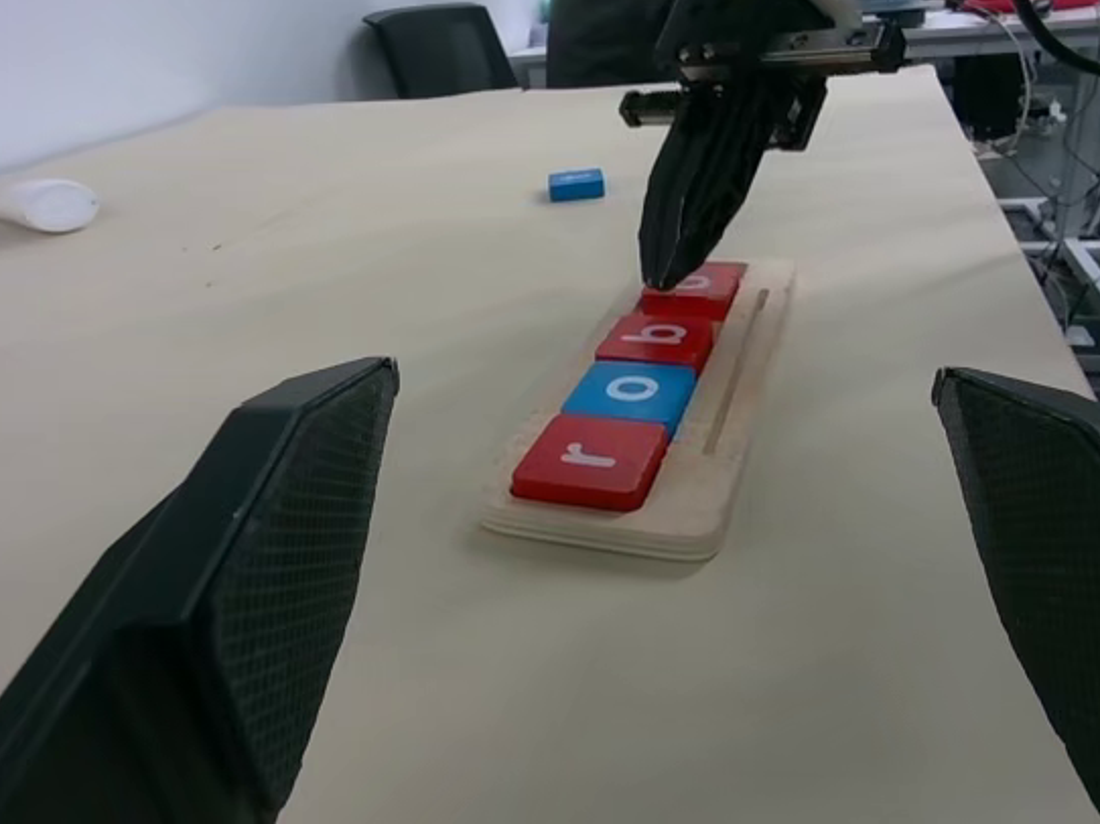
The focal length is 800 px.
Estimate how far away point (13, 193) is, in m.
0.485
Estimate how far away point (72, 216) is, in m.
0.500
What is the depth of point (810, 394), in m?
0.251
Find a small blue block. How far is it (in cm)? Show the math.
Position in the image: (567, 185)
Endpoints: (548, 188), (602, 182)
Apparent size = sqrt((602 - 548)**2 + (188 - 182)**2) = 54 px
Physical size ~ 3.2 cm
Depth = focal length * physical size / apparent size = 800 * 3.2 / 54 = 47.4 cm
